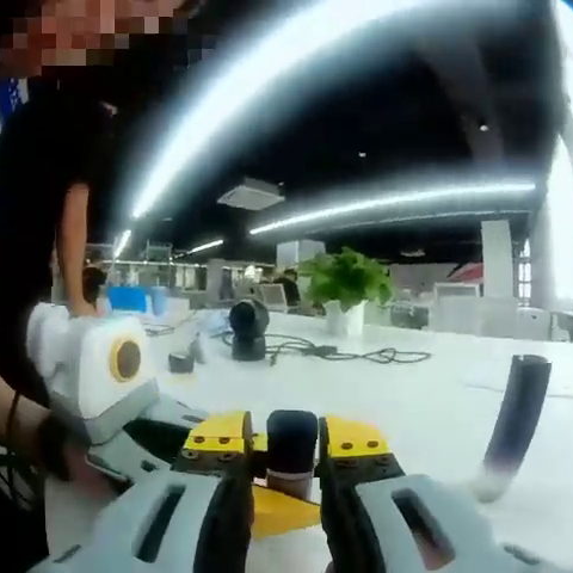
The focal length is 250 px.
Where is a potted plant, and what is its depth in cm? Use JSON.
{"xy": [349, 279], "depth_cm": 81.5}
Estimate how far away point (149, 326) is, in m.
0.85
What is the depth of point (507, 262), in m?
3.58
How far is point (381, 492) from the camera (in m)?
0.05
